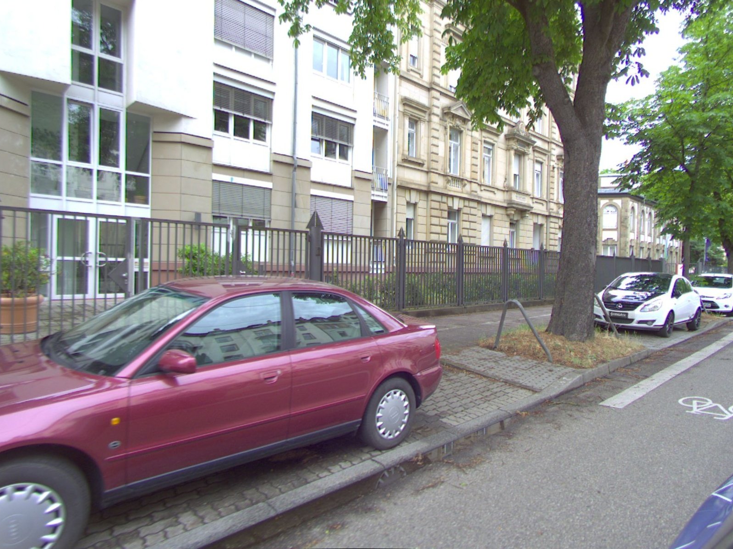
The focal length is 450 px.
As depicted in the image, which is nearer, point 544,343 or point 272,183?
point 544,343

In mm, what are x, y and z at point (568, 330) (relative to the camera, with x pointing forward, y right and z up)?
(8213, 3614, -966)

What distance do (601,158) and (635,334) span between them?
4.49m

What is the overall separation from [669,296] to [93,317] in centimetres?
1159

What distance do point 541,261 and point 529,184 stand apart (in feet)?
42.2

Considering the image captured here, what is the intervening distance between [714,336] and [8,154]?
17142 mm

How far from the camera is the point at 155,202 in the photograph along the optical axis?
13.2 meters

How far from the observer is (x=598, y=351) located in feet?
24.7

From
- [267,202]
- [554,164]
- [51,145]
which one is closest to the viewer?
[51,145]

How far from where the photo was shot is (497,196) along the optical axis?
25326 millimetres

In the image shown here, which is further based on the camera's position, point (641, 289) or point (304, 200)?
point (304, 200)

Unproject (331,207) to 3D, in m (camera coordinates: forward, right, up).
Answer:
(17.26, -1.34, 2.46)

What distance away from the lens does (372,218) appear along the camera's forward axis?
19830 mm

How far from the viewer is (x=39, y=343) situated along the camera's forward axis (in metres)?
3.15

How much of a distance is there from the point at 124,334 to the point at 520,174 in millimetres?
26734

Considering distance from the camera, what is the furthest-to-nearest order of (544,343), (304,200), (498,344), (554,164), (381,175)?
(554,164)
(381,175)
(304,200)
(498,344)
(544,343)

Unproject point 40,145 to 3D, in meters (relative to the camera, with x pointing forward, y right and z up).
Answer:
(11.77, -8.53, 3.26)

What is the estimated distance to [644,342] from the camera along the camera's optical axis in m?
9.38

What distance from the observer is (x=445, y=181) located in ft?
71.7

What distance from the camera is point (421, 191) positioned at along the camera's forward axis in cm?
2082

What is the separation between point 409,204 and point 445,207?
2.10m

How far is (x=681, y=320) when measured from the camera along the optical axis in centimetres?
1115
